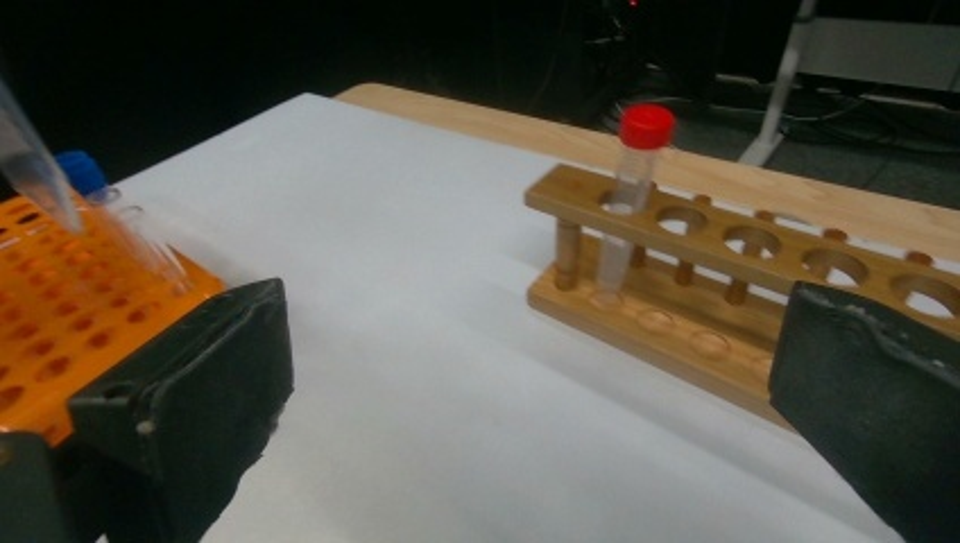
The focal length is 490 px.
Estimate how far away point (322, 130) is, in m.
0.54
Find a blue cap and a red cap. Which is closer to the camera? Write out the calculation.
Blue cap: pixel (78, 164), depth: about 25.7 cm
Red cap: pixel (648, 121), depth: about 20.0 cm
Depths: 20.0 < 25.7
Closer to the camera: red cap
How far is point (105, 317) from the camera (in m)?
0.27
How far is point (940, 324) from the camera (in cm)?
16.6
